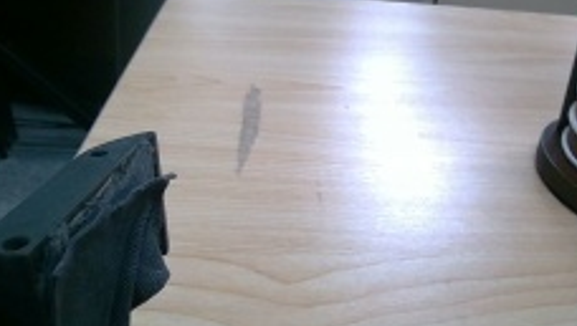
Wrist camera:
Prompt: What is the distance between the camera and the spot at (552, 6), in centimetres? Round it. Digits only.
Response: 160

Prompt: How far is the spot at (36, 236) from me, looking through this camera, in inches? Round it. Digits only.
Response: 3

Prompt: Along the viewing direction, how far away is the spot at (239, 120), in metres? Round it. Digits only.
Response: 0.29

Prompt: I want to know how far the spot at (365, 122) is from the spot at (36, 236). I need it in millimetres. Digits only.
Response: 239

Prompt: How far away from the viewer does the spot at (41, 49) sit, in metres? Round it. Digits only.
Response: 1.37

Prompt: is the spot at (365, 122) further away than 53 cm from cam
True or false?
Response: False.

